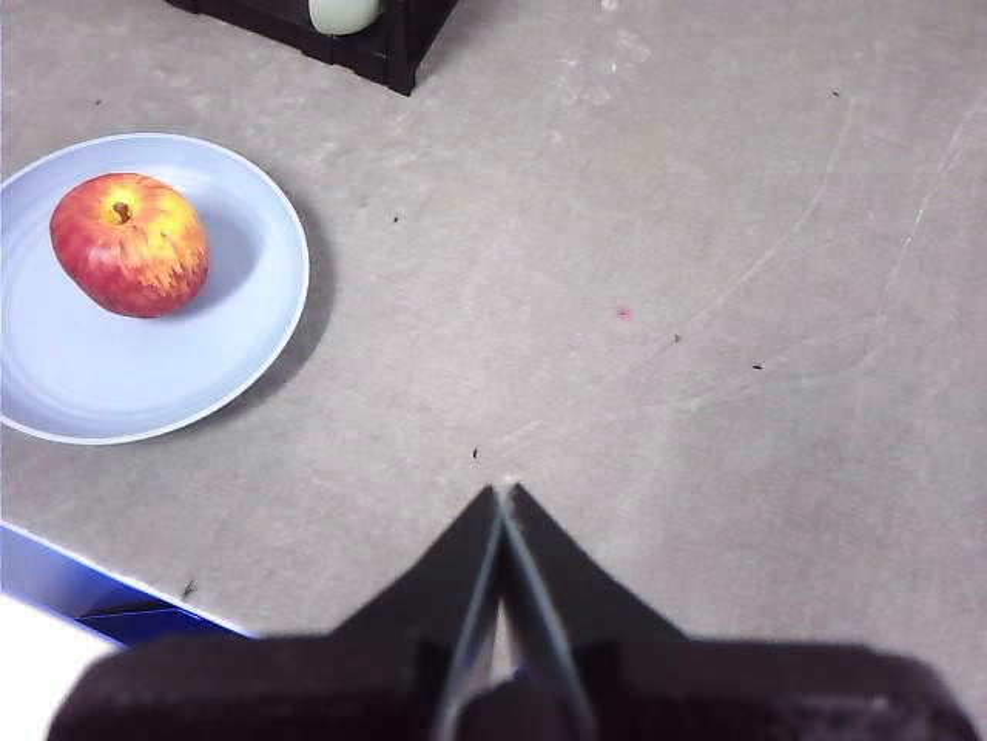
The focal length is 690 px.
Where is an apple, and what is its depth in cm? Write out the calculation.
Location: (128, 238)
Endpoints: (84, 291), (180, 195)
Span in pixels = √((180 − 84)² + (291 − 195)²) = 136 px
Real span ≈ 6.9 cm
Distance = focal length × real span / span in pixels = 690 × 6.9 / 136 = 35.0 cm
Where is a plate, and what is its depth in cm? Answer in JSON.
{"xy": [94, 377], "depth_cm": 39.1}
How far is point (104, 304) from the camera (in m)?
0.369
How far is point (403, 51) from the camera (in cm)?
45.4
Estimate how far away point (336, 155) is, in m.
0.465
